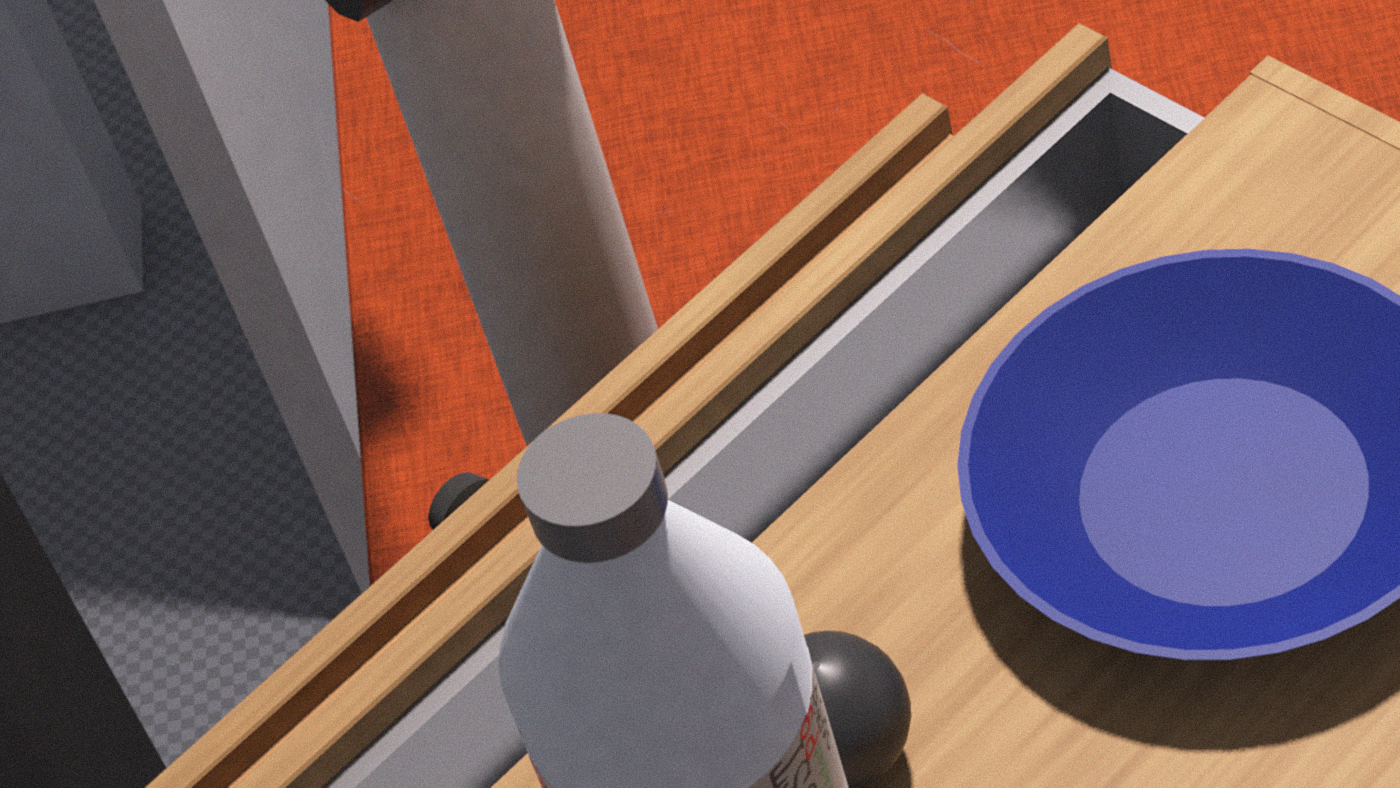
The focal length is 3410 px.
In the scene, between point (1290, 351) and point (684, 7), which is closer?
point (1290, 351)

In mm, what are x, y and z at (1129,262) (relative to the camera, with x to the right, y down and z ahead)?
(126, -39, 998)

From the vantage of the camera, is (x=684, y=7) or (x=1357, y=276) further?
(x=684, y=7)

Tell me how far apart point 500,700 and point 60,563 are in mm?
1664

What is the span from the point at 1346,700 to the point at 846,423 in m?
0.22

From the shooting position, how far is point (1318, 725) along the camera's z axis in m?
0.89

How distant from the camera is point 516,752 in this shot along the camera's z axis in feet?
3.31

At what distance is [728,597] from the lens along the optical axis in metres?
0.74

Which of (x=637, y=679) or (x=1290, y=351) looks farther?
(x=1290, y=351)

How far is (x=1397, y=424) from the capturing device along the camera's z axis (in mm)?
929

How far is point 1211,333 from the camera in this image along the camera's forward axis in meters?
0.96

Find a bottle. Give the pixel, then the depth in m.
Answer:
[652,633], 0.729 m

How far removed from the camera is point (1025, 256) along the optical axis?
1.08 meters

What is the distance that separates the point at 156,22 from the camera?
2.04 meters

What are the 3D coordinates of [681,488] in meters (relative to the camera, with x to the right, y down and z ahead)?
(-0.005, 0.028, 1.007)

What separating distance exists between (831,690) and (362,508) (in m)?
1.55

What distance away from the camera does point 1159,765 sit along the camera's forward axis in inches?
34.89

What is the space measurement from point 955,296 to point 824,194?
0.11m
